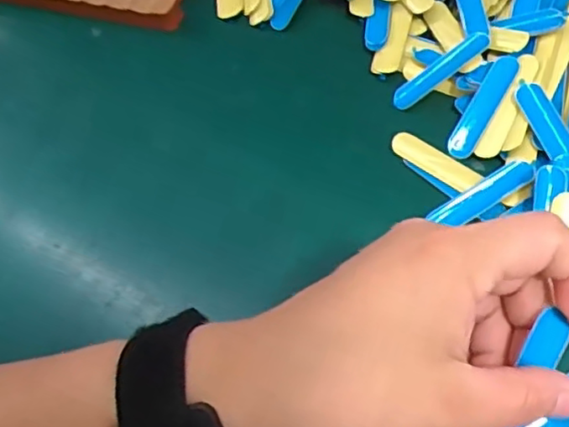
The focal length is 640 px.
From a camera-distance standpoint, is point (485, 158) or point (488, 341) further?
point (485, 158)

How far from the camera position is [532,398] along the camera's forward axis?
192 mm

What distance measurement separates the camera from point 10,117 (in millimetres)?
386

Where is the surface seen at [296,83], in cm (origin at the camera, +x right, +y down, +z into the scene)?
(0.8, -7.6, 37.0)

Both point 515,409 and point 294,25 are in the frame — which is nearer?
point 515,409

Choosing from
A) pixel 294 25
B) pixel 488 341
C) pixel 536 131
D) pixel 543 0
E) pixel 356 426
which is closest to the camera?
pixel 356 426

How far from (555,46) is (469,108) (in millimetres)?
58

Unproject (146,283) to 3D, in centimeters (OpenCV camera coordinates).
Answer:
(-6.6, 3.4, 32.3)

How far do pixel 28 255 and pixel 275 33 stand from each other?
185mm

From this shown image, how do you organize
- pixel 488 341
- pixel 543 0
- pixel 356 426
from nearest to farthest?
pixel 356 426, pixel 488 341, pixel 543 0

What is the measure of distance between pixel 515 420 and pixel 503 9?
0.252 meters

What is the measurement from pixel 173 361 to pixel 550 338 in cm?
12.4

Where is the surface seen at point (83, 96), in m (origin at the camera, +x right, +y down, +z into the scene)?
(-0.116, -0.069, 0.394)

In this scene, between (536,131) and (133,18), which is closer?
(536,131)

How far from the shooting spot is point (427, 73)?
34.5cm

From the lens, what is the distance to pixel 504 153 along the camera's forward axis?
1.037 ft

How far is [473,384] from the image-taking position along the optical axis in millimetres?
185

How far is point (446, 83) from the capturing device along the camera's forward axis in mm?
345

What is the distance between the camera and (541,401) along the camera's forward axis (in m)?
0.193

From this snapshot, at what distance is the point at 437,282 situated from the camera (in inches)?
7.22

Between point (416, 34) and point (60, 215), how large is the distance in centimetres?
21.8

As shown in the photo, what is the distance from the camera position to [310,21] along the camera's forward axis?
39.0cm

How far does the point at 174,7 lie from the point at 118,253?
0.531 ft
